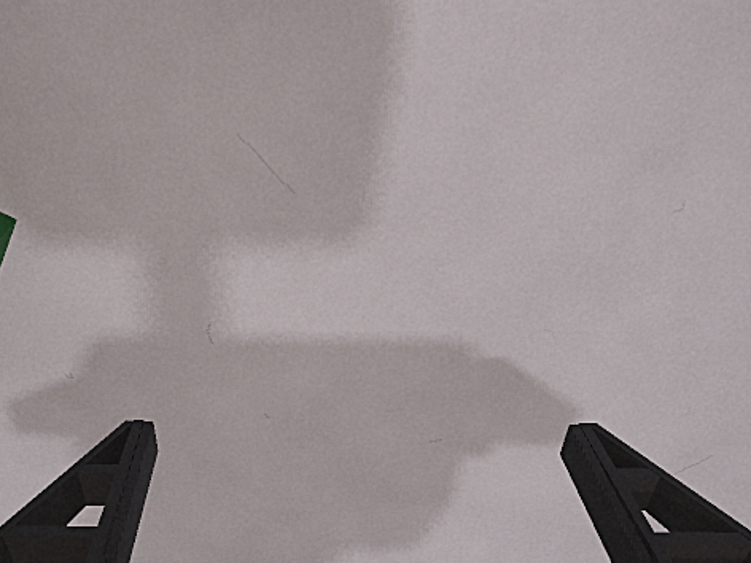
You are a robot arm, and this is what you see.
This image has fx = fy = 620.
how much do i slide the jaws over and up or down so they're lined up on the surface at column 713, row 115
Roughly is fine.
Right: 58 millimeters / up: 44 millimeters
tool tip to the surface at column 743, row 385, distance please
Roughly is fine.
92 millimeters
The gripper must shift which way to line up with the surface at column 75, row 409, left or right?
Left
